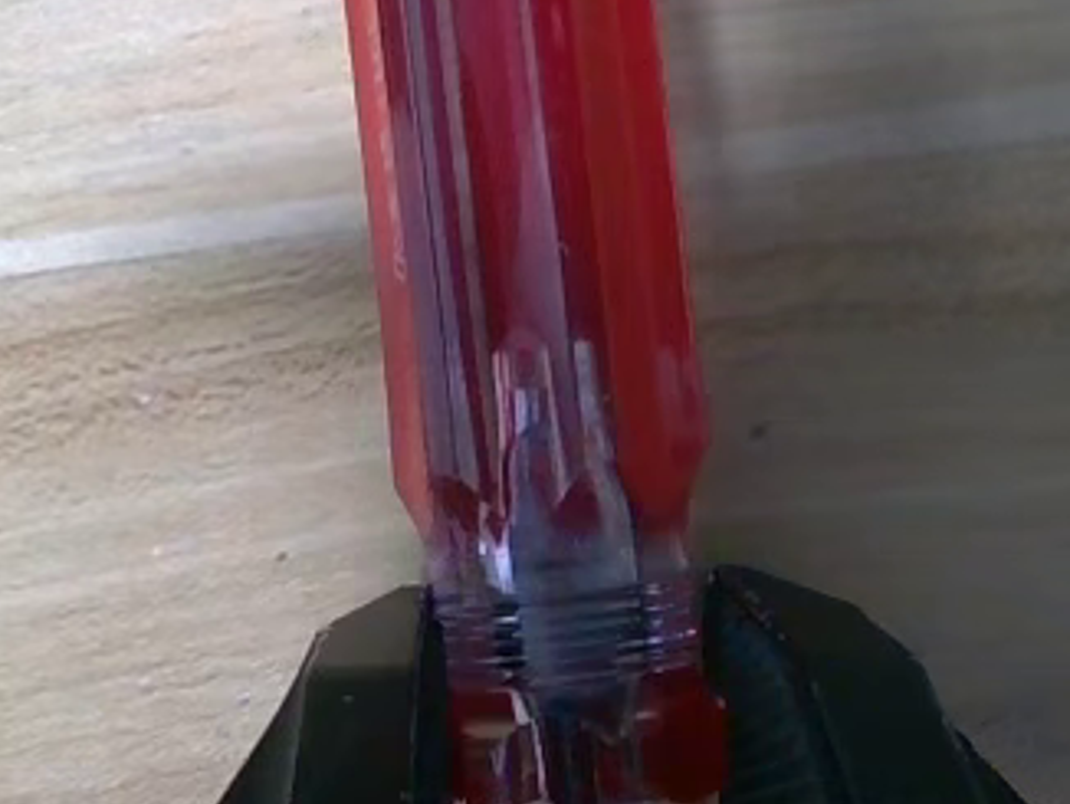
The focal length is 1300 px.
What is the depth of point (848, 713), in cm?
7.3
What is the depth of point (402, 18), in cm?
8.9
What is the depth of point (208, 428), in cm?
11.4
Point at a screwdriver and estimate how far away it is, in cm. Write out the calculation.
Location: (500, 1)
Edges: (408, 509), (689, 480)
Span in pixels = sqrt((689 - 408)^2 + (509 - 480)^2) = 282 px
True span ≈ 2.0 cm
Depth = focal length * true span / span in pixels = 1300 * 2.0 / 282 = 9.2 cm
